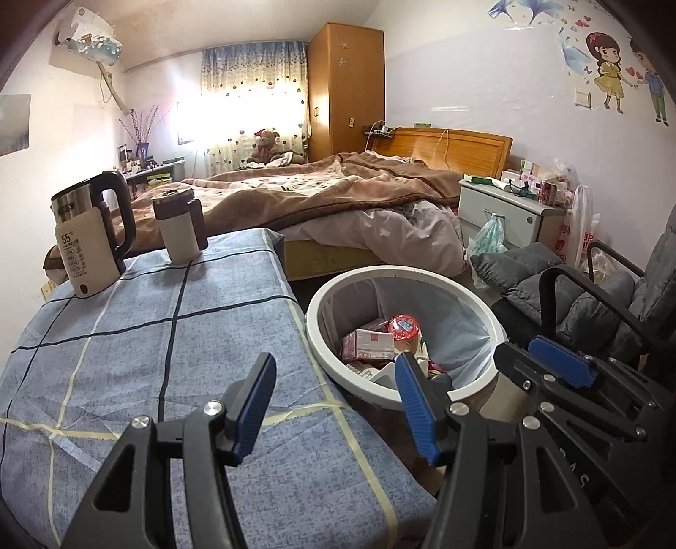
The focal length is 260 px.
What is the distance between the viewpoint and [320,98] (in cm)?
201.4

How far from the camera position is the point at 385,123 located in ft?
6.481

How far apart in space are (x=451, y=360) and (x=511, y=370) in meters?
0.239

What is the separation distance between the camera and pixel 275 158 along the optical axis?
97.28 inches

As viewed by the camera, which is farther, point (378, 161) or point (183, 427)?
point (378, 161)

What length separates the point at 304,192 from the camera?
1.109 metres

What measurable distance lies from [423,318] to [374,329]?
0.084m

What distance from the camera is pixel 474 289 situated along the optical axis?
0.989 meters

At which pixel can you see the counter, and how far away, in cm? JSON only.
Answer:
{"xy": [127, 359], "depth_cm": 22.8}

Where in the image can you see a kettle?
(89, 241)

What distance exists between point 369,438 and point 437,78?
6.972ft

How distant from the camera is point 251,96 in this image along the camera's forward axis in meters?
2.175

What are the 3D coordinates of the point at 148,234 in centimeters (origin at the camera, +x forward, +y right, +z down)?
(69.9, -62.5, -18.8)

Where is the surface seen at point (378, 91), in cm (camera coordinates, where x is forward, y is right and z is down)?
(189.4, 41.5, -188.2)

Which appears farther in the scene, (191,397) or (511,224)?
(511,224)

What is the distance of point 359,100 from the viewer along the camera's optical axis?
1912 mm

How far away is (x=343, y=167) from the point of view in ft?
6.051

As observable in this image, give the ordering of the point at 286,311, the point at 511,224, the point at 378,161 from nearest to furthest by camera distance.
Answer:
the point at 286,311, the point at 511,224, the point at 378,161

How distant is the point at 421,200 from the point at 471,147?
0.658 meters

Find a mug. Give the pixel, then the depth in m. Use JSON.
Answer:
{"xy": [178, 228], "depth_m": 0.401}
